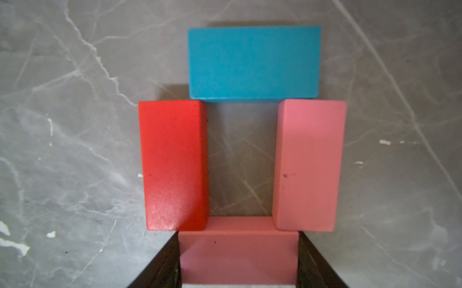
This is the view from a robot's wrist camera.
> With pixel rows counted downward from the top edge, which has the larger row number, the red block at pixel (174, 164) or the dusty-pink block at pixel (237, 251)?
The dusty-pink block.
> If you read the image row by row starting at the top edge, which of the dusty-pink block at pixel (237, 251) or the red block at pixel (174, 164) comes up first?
The red block.
